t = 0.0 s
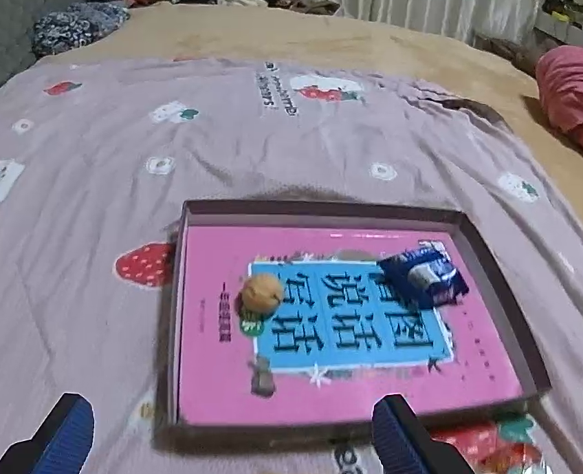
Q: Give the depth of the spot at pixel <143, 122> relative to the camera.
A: about 558 mm
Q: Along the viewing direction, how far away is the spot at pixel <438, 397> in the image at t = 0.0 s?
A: about 306 mm
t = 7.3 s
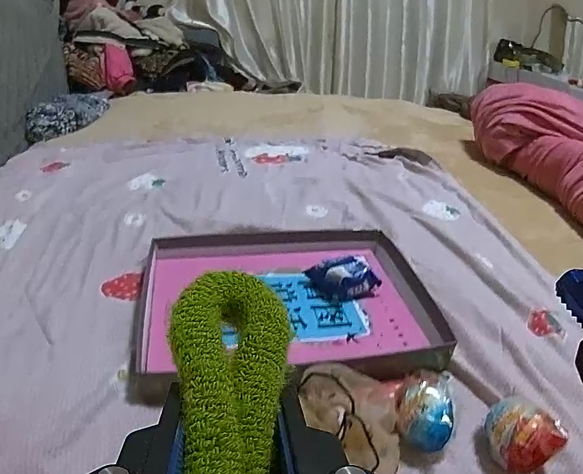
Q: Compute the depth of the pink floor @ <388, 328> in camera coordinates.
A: about 444 mm
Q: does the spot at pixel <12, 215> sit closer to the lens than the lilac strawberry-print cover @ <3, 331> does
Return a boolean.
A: false
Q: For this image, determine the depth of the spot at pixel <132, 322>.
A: about 422 mm
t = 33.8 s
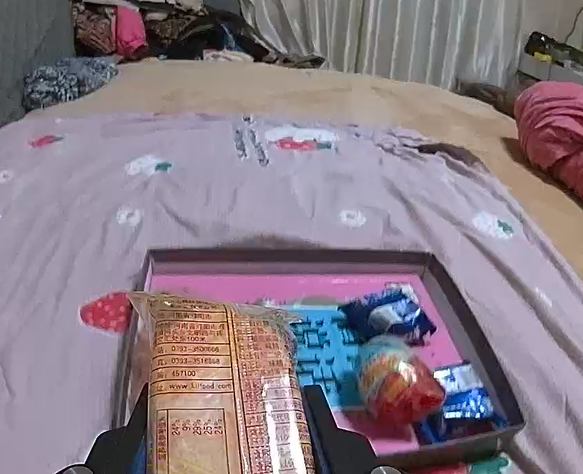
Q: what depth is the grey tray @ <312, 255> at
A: about 438 mm
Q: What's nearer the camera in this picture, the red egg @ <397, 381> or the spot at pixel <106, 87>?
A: the red egg @ <397, 381>
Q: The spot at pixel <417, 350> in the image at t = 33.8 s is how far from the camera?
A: about 370 mm
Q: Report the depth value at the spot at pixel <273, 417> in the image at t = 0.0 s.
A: about 279 mm
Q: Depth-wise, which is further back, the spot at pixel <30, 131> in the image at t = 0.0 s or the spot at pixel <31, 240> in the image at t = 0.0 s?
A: the spot at pixel <30, 131> in the image at t = 0.0 s
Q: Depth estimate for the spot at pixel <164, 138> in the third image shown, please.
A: about 706 mm
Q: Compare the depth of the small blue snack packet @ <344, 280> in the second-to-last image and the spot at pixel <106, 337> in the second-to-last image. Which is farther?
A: the small blue snack packet @ <344, 280> in the second-to-last image
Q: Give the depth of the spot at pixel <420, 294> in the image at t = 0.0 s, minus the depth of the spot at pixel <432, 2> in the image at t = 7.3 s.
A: -2248 mm
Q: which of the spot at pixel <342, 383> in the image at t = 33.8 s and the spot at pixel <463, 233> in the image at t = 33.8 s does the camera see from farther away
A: the spot at pixel <463, 233> in the image at t = 33.8 s
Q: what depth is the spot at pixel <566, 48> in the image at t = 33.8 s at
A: about 2497 mm
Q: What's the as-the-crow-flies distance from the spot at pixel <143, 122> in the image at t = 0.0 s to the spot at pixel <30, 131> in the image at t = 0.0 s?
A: about 170 mm
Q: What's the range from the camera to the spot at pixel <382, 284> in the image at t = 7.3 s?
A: about 514 mm
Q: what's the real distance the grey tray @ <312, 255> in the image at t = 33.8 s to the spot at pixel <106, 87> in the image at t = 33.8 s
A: about 1029 mm
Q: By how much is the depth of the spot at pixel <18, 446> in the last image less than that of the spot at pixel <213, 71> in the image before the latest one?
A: 1848 mm
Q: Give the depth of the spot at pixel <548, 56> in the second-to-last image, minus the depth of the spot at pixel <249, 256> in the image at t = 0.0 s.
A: 2330 mm
